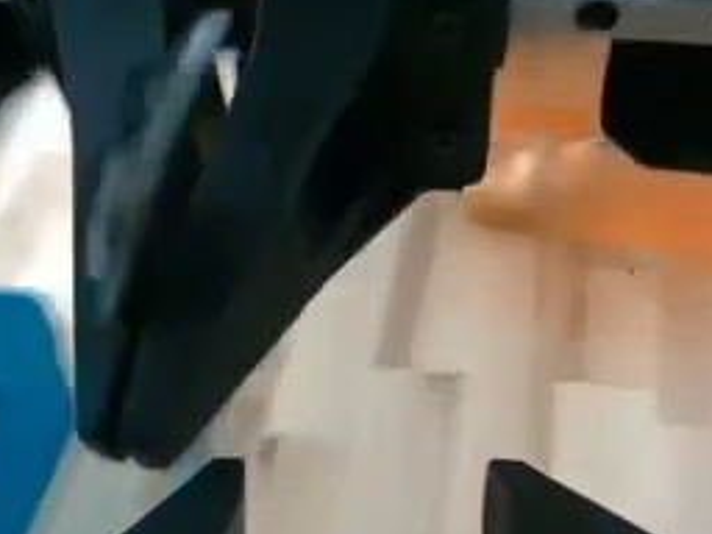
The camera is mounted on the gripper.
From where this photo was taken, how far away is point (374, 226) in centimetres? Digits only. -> 14.3
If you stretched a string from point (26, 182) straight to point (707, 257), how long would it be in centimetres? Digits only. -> 41.4
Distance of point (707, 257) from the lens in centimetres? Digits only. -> 46.2
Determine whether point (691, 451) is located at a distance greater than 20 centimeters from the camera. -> yes
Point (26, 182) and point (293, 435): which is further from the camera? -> point (26, 182)
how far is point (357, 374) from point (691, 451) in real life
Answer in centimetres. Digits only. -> 15.4
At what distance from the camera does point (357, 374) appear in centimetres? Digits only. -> 44.2
